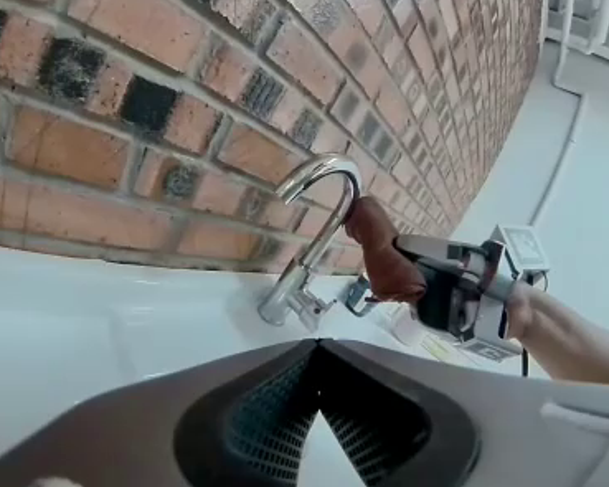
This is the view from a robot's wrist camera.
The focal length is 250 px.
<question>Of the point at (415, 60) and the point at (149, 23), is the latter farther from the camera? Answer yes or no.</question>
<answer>No.</answer>
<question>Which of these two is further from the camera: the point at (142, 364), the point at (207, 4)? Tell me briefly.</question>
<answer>The point at (142, 364) is the more distant one.</answer>
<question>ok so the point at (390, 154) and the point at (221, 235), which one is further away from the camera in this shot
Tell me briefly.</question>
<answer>The point at (390, 154), it's more distant.</answer>
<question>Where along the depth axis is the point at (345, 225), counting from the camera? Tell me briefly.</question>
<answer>Its depth is about 13.1 in.</answer>
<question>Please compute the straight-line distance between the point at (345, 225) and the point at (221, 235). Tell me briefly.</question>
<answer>About 6.5 in.</answer>
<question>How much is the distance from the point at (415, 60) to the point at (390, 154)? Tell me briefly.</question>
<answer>Best guess: 7.2 in.</answer>
